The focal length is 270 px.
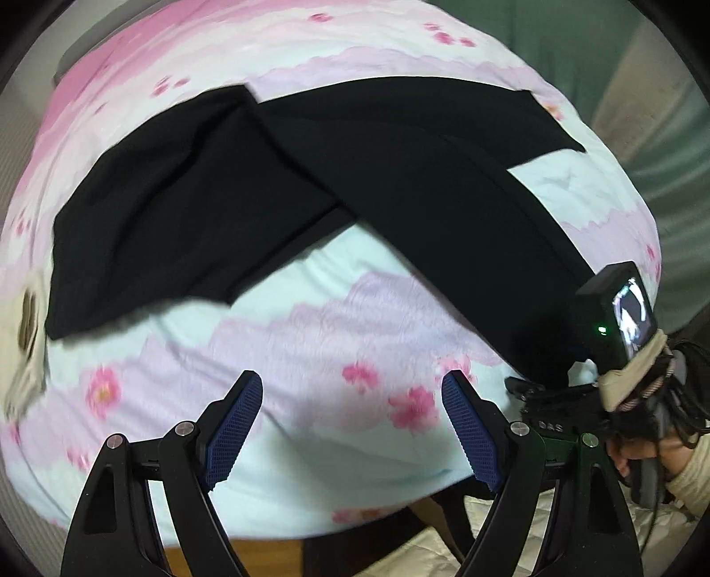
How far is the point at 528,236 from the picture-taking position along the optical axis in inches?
9.59

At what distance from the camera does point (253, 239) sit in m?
0.24

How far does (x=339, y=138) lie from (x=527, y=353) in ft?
0.99

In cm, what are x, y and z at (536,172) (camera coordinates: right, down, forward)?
(25.9, -18.0, 28.4)

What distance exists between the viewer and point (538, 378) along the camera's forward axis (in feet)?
0.69

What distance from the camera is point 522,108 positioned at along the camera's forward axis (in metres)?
0.31

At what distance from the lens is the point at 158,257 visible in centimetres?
24.0

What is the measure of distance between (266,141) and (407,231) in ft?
0.65

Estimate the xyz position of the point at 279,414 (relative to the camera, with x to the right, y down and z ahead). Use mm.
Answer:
(-61, 97, 215)

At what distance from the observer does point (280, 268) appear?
0.25 meters

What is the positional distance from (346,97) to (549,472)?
0.41m

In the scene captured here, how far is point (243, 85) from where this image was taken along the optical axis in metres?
0.25

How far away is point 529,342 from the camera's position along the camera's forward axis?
0.22 meters

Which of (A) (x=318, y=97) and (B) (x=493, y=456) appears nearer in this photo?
(B) (x=493, y=456)

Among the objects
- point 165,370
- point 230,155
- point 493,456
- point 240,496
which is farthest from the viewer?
point 230,155

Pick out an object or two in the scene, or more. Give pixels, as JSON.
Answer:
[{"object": "wooden floor", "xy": [266, 555]}, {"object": "cream quilted cloth", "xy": [444, 551]}]

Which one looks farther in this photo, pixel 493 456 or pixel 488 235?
pixel 488 235

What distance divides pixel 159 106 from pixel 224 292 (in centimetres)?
38.8
